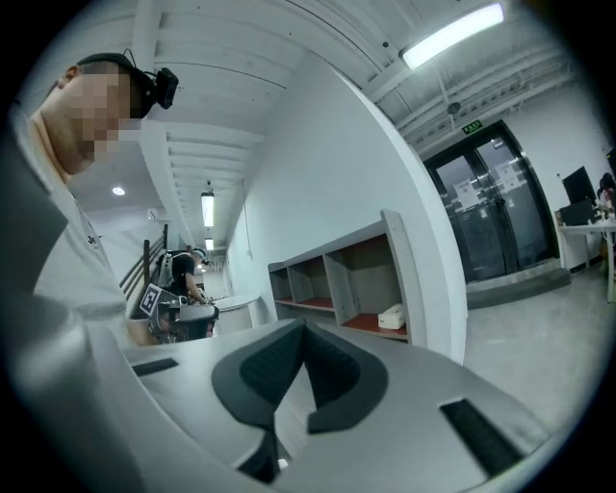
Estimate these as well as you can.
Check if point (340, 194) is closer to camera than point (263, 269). Yes
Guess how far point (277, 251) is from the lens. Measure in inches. 46.6 inches
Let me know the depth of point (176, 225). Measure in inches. 97.5 inches
